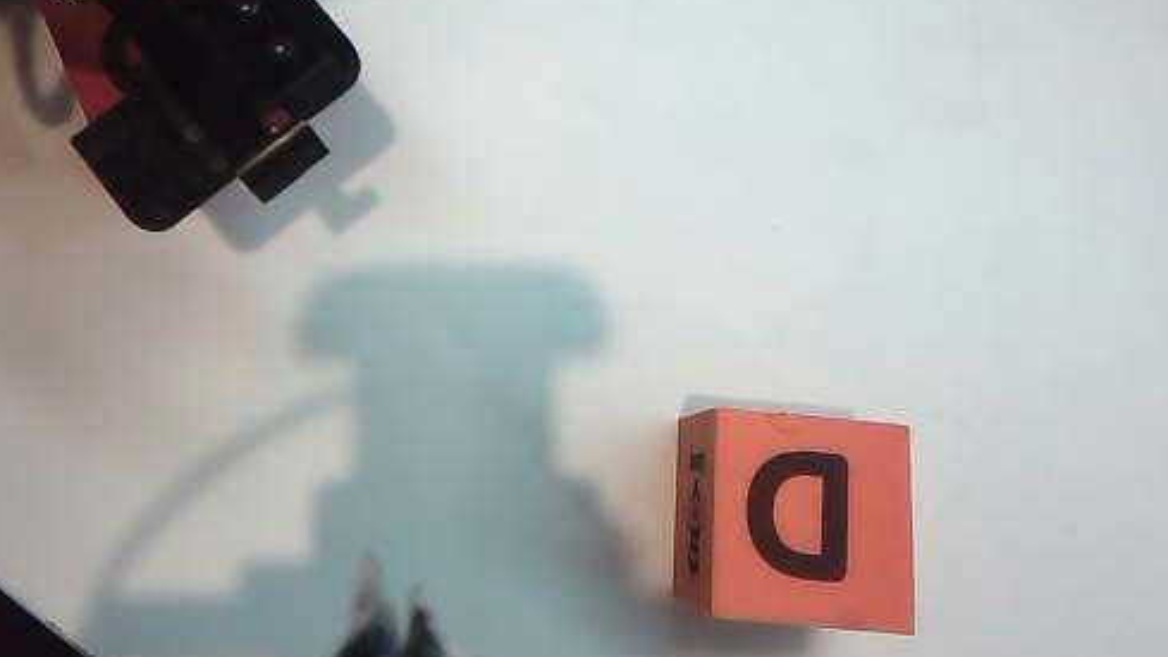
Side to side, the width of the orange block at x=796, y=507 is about 0.061 m.
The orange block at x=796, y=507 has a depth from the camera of 0.273 m.
